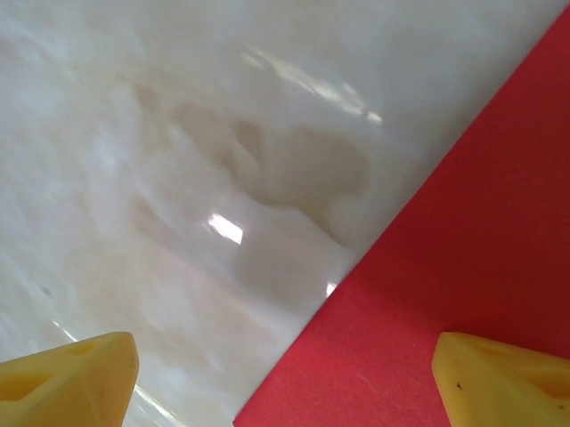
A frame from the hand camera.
1. Is the surface at (396, 314) nearer the camera than the surface at (85, 111), or is it the reverse? Answer in a sentence.
That would be the surface at (396, 314).
2. Compute the depth of the red sheet at (445, 294) in camera coordinates. (Unit: centimetres) Answer in a sentence.
The camera is 8.9 cm from the red sheet at (445, 294).
3. What distance separates the surface at (114, 71) from the camera in centimetres? Tell me briefly.
Depth: 10.8 cm.
4. Tell me how far into the scene the surface at (428, 412) sits, measured from the camera. (Unit: centimetres) Tell me briefly.
Roughly 9.8 cm.
